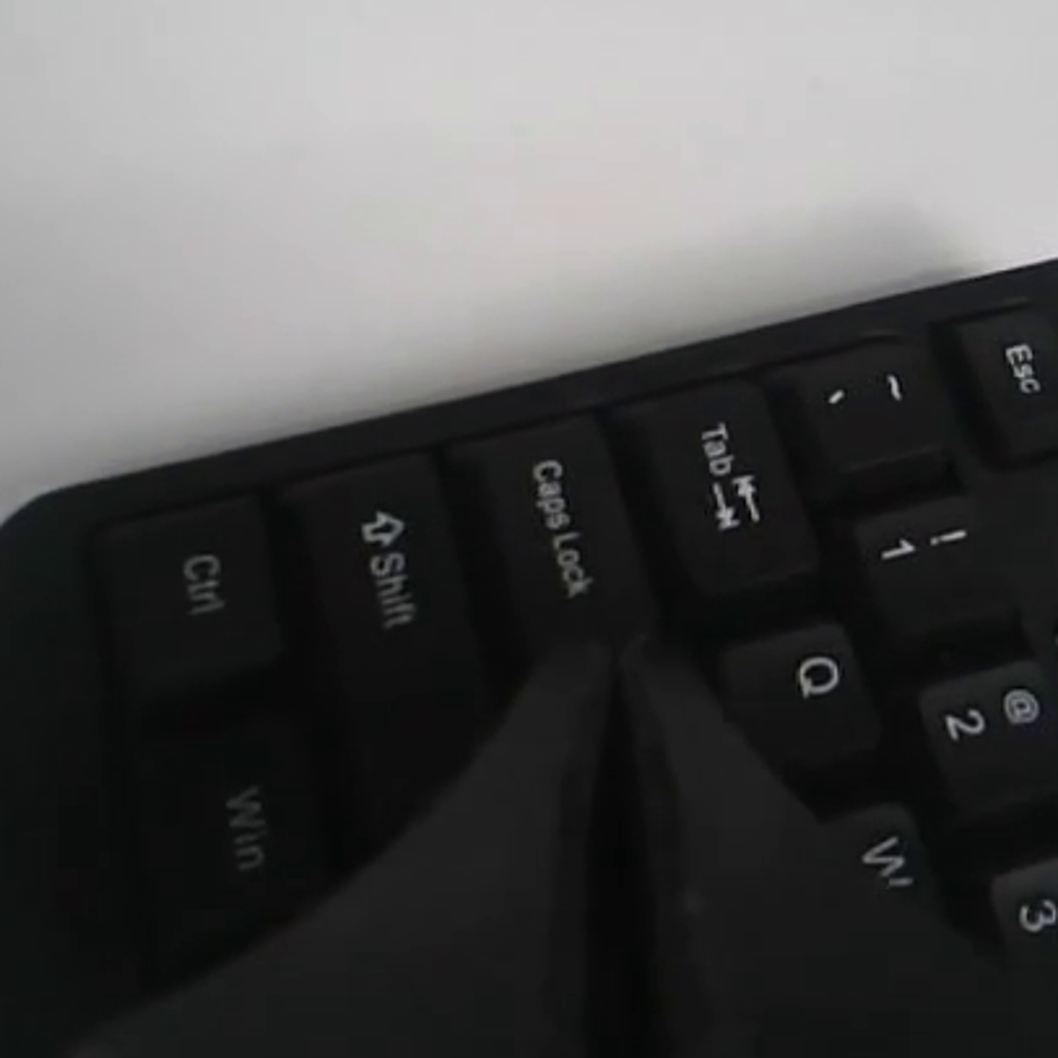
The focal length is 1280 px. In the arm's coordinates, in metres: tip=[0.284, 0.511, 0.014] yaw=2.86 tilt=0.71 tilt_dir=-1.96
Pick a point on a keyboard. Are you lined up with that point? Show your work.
Keyboard: pixel (929, 526)
Where the gripper would land if lowered vertically: (578, 824)
Offset right in the image ≈ 0.036 m
Offset up in the image ≈ 0.031 m
Image right, in the arm's axes = (cos(yaw), sin(yaw)) = (cos(2.86), sin(2.86)) = (-0.961, 0.278)
Image up, in the arm's axes = (-sin(yaw), cos(yaw)) = (-0.278, -0.961)
Move = offset right × image right + offset up × image up = 0.036 × (-0.961, 0.278) + 0.031 × (-0.278, -0.961) = (-0.043, -0.020) m
Goal = tip + move = (0.284, 0.511) + (-0.043, -0.020) = (0.241, 0.491) m
Length of the move = √((-0.043)² + (-0.020)²) = 0.047 m
Lined up (within 0.02 m)? 0.047 ≥ 0.02, so no
